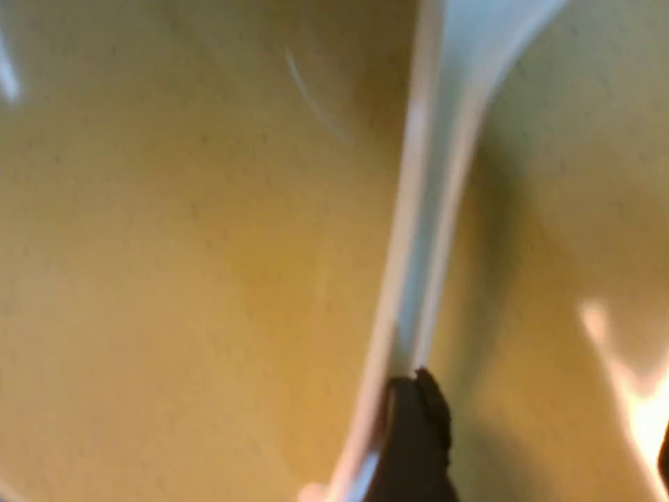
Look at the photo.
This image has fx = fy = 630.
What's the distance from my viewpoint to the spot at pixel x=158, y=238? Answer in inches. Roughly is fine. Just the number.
7
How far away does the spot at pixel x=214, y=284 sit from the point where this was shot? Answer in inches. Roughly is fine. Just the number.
7
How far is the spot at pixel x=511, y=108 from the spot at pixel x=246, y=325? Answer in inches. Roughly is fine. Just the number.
4
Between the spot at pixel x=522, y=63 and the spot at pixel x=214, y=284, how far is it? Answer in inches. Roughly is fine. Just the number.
4
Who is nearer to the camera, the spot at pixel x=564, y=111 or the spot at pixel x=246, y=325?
spot at pixel x=564, y=111
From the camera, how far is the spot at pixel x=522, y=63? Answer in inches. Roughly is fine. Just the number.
6
